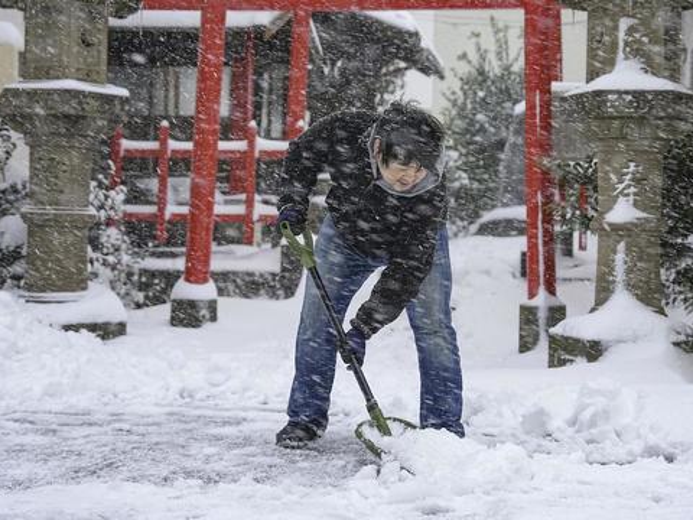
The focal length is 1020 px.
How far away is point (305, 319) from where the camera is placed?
427cm

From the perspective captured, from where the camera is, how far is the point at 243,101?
1536 cm

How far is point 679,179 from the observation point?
706cm

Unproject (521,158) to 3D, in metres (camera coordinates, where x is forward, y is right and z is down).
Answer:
(14.54, 2.51, -1.45)

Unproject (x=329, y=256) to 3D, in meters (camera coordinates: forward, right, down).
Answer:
(4.21, -0.07, -0.01)

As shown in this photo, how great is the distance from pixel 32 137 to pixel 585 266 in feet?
20.1

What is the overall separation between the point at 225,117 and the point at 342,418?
11.0m

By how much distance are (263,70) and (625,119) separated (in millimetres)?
10365

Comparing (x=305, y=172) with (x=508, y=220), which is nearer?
(x=305, y=172)

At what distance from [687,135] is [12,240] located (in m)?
5.86

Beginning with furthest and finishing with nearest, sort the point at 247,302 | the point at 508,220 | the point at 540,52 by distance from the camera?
the point at 508,220 > the point at 247,302 > the point at 540,52

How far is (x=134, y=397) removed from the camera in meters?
5.47

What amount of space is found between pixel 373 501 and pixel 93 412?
2207mm

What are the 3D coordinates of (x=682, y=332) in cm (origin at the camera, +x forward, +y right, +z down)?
(636, 211, 46)

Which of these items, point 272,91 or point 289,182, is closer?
point 289,182

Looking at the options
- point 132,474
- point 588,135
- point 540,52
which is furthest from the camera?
point 540,52

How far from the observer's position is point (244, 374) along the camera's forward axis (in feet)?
19.6

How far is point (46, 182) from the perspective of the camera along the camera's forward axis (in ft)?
25.7

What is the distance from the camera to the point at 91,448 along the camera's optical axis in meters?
4.16

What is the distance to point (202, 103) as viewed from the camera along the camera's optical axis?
9.10 metres

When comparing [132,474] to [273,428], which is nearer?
[132,474]

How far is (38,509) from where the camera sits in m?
3.17

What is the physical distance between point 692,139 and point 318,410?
4.10 m
